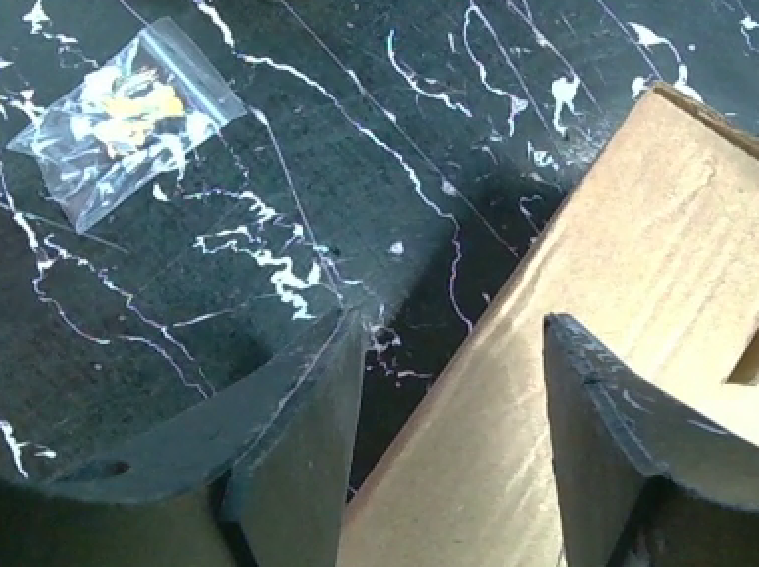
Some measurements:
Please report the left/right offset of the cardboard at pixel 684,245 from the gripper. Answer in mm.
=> 52 mm right to line up with the cardboard at pixel 684,245.
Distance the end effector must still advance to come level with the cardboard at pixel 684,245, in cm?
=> The cardboard at pixel 684,245 is 3.0 cm ahead.
